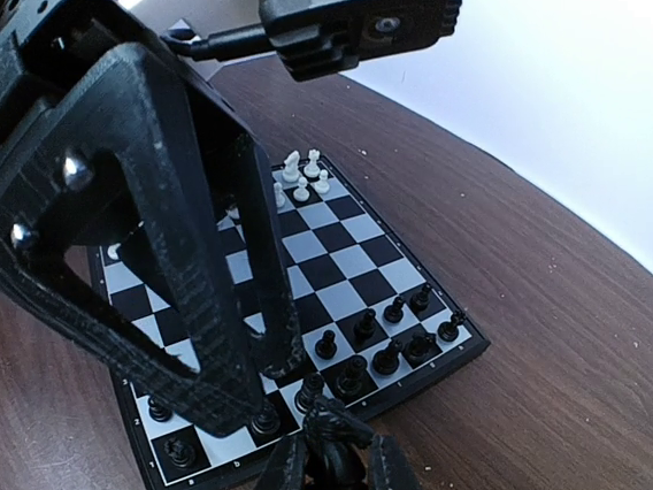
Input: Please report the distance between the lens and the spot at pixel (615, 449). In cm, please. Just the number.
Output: 24.6
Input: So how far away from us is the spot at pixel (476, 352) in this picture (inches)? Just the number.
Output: 11.5
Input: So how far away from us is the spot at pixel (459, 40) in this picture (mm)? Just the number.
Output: 526
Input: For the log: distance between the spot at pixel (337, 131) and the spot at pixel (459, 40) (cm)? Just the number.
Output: 24.9
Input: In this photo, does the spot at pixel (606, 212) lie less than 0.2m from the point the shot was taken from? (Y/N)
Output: N
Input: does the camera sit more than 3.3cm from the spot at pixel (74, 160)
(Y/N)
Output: Y
